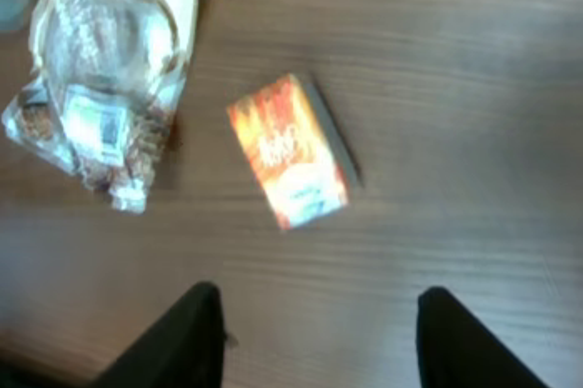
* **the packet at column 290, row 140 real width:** 5 cm.
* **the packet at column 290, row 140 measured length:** 8 cm.
